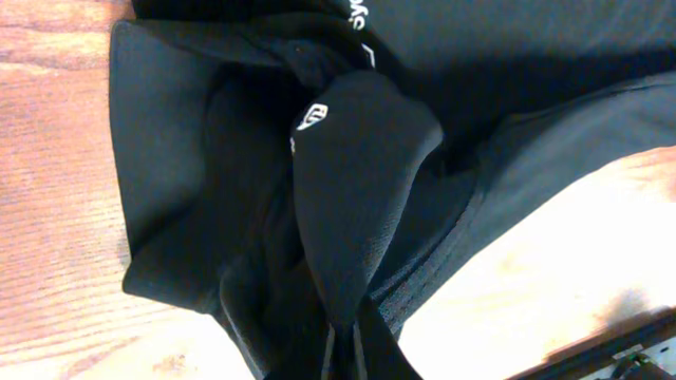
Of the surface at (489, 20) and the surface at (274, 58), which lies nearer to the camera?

The surface at (274, 58)

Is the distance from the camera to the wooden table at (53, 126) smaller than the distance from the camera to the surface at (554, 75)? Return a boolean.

True

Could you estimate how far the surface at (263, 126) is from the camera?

Around 21.5 centimeters

